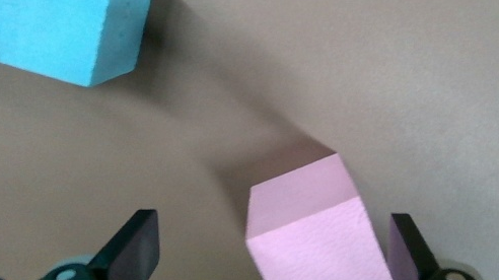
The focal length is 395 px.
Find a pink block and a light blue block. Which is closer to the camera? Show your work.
Pink block: pixel (315, 244), depth ≈ 19.0 cm
Light blue block: pixel (54, 10), depth ≈ 16.7 cm
Comparison: 16.7 < 19.0
Closer: light blue block
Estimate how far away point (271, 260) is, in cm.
19.0
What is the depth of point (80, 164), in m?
0.239
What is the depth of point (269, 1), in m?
0.229
